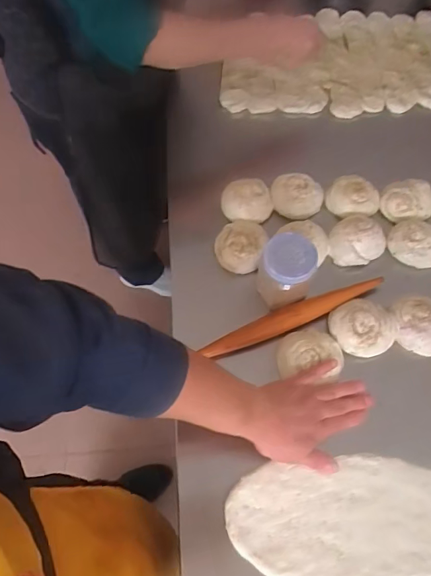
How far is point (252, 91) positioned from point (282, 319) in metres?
0.457

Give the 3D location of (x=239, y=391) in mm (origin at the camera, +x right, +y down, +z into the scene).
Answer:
(26, 111, 495)

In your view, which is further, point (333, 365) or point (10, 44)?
point (10, 44)

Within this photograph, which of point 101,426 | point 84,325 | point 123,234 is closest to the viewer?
point 84,325

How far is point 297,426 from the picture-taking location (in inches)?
21.27

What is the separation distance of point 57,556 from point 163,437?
939 mm

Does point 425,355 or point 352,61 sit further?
point 352,61

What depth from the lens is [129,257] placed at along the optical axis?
1.227m

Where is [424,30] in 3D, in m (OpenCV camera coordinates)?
(0.408, -0.504, 0.899)

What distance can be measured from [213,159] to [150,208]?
227 millimetres

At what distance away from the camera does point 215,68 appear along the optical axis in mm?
821

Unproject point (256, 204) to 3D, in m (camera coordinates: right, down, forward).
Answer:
(0.064, -0.130, 0.720)

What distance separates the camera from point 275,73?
2.863 ft

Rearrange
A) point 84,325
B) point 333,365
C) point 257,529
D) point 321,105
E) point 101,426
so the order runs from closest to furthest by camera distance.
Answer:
point 84,325 < point 257,529 < point 333,365 < point 321,105 < point 101,426

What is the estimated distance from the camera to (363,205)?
719 millimetres

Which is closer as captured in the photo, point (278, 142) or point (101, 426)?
point (278, 142)

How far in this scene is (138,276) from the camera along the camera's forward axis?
1303mm

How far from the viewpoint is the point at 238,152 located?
36.18 inches

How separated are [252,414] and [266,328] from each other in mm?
160

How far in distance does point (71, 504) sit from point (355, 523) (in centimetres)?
33.2

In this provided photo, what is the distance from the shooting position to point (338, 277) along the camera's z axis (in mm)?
716

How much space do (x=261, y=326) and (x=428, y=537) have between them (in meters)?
0.318

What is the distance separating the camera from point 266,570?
20.77 inches
